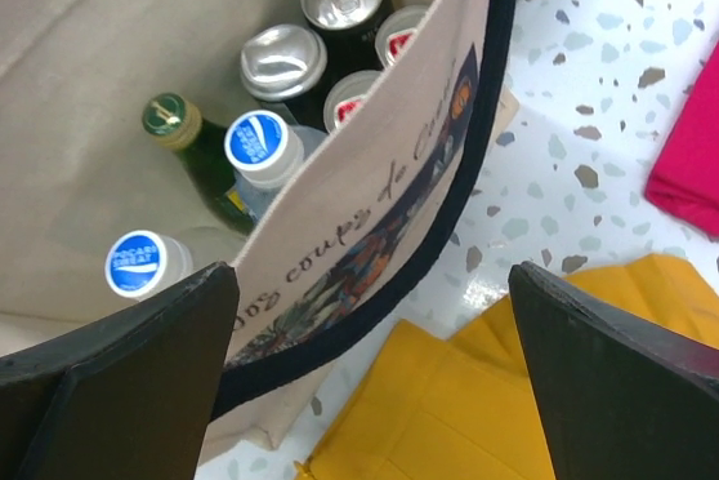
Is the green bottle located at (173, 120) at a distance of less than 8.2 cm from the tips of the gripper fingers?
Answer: Nope
